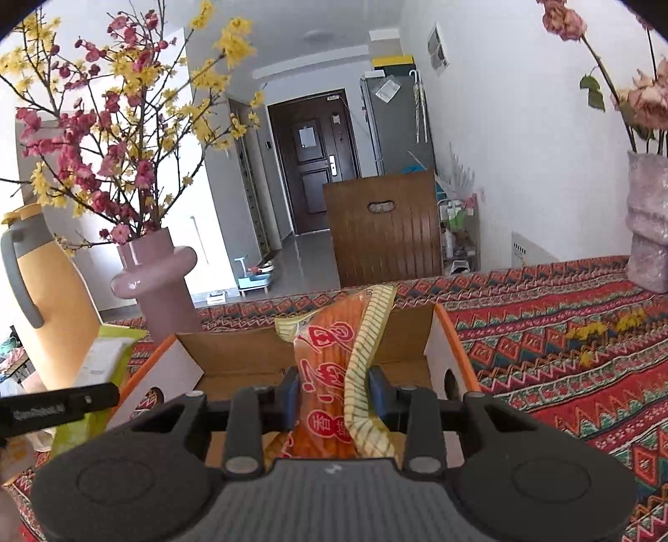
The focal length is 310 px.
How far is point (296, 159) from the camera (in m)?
4.227
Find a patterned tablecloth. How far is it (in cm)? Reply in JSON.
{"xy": [563, 355], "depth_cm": 28.4}
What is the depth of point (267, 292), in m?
2.807
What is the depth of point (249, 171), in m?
3.338
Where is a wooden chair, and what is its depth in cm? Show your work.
Location: (384, 229)
Edge pixels: (331, 235), (439, 222)
Span in pixels = sqrt((439 - 331)**2 + (235 - 222)**2) = 109 px
True span ~ 37.9 cm
Distance from the camera = focal length * true span / span in pixels = 310 * 37.9 / 109 = 107.8 cm
